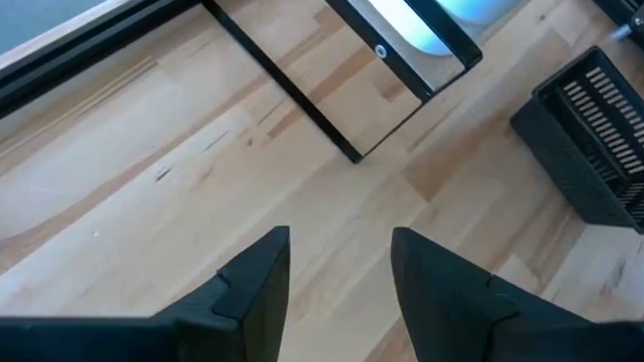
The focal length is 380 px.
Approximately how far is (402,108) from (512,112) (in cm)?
12.8

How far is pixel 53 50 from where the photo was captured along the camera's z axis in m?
0.278

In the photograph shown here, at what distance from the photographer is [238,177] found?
304mm

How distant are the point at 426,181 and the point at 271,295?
29.3 centimetres

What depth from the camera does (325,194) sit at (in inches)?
12.57

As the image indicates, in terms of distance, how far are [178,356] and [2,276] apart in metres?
0.295

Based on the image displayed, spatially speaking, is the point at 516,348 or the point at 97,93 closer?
the point at 516,348

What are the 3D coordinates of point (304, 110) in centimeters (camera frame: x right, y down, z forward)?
(-1.6, -6.3, 33.5)

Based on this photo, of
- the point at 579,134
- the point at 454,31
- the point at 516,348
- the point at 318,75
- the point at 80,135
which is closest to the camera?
the point at 516,348

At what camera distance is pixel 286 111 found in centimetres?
33.1

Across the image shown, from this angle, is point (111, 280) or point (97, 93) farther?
point (97, 93)

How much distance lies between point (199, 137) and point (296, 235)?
11.3 centimetres

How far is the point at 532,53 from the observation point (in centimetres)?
42.9

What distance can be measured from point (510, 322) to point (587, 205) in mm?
381

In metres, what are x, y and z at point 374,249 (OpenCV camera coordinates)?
(0.043, 0.057, 0.317)

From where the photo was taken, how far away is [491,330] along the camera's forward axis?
6.0cm

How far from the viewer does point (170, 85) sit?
31.0 centimetres

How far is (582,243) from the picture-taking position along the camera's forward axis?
0.374 meters

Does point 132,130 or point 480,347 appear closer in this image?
point 480,347

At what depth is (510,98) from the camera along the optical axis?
40.2cm

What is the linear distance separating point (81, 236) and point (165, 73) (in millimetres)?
145

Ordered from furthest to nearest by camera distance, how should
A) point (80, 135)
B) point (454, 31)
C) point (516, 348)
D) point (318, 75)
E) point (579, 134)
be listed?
point (579, 134), point (318, 75), point (80, 135), point (454, 31), point (516, 348)

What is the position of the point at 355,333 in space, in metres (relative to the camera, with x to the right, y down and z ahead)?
(0.026, 0.120, 0.295)
